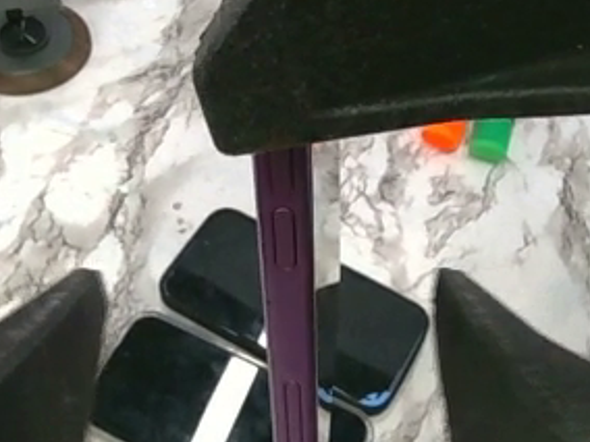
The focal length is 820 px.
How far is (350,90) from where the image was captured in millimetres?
91

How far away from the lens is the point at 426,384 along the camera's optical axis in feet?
1.538

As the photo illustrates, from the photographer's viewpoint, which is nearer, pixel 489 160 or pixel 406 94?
pixel 406 94

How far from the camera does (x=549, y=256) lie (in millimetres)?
523

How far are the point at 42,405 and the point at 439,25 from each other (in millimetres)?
74

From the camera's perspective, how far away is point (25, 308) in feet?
0.400

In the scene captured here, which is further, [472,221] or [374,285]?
[472,221]

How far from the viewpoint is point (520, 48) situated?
0.283 feet

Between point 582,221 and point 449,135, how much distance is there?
0.105 metres

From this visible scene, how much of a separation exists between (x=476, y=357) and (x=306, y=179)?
3.4 centimetres

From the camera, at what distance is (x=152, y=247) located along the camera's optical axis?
507 mm

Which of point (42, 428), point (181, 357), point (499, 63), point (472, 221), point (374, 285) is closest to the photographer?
point (499, 63)

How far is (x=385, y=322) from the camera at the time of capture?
477 mm

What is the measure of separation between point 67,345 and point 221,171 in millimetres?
421

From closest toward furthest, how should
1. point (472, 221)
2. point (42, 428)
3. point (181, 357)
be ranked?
point (42, 428) → point (181, 357) → point (472, 221)

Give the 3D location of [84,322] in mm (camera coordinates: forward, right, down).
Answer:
(135, -35, 17)

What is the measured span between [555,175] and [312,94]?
50.2cm

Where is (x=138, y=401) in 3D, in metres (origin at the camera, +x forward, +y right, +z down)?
(0.440, -0.084, 0.096)

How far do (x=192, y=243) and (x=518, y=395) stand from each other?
0.414 metres

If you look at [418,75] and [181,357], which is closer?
[418,75]

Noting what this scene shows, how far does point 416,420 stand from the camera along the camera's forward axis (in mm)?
457

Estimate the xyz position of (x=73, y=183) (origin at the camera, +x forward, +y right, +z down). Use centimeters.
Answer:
(53.0, -14.4, -2.5)

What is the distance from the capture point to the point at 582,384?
9.0 centimetres
